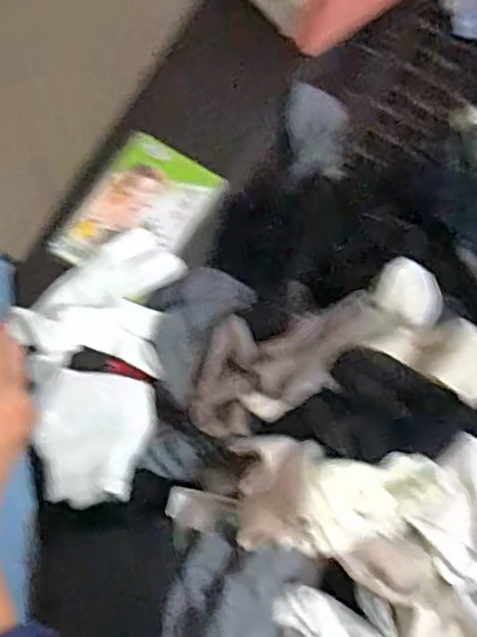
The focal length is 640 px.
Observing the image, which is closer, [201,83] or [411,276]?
[411,276]

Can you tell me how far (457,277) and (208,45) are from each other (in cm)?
30.4

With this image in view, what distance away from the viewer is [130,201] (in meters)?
0.53

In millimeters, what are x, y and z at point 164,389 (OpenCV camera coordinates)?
(-59, 55, 490)

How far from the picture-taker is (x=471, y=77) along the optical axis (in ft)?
2.23

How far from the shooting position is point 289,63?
1.982 feet

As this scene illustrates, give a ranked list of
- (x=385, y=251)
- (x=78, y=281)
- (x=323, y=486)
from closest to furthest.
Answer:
(x=323, y=486)
(x=78, y=281)
(x=385, y=251)

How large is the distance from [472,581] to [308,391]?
0.18 meters

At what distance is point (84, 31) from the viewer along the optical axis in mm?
1139

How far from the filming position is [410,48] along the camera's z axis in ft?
2.22

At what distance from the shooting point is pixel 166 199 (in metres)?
0.53

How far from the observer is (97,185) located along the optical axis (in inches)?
21.12

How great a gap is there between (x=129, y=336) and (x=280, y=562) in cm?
20.8

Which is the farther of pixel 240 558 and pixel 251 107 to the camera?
pixel 251 107

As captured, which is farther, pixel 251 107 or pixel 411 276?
pixel 251 107

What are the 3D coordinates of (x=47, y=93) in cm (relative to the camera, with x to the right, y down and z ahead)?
(-35.6, -41.2, 115.7)

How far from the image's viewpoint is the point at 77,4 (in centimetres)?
112.3

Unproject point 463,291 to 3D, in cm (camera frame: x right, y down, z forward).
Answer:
(18.1, -2.1, 55.9)

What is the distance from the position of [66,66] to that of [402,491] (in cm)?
99.5

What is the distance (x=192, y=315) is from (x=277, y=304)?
71mm

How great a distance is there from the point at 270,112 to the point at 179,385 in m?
0.27

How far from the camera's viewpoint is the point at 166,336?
1.650ft

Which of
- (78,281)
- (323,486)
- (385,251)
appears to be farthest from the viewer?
(385,251)
